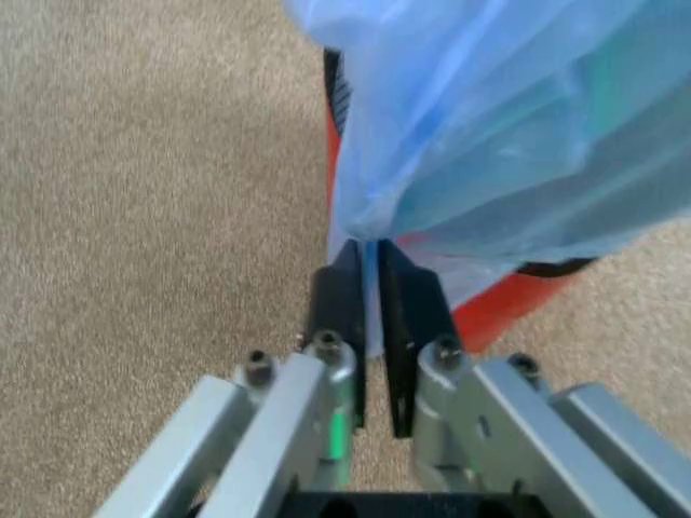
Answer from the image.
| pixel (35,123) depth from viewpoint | 362mm |
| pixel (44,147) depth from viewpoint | 353mm |
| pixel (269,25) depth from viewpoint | 434mm |
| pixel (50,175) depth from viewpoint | 343mm |
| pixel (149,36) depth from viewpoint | 413mm |
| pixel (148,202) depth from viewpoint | 341mm |
